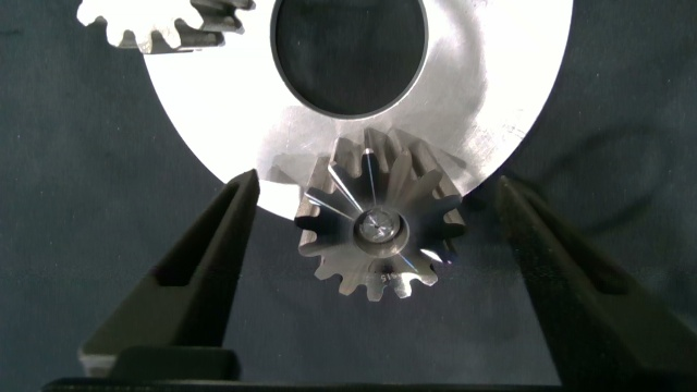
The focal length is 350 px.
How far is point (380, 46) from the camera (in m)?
0.121
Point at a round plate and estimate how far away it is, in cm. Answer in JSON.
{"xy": [468, 108], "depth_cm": 12.3}
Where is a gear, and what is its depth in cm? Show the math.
Pixel: (374, 210)
Opposite edges: (305, 192), (446, 239)
Span in the image = √((446 - 305)² + (239 - 192)²) = 149 px
Physical span ≈ 4.6 cm
Depth = focal length · physical span / span in the image = 350 · 4.6 / 149 = 10.8 cm
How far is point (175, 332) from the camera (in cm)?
6.9
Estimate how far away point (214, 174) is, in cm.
14.2
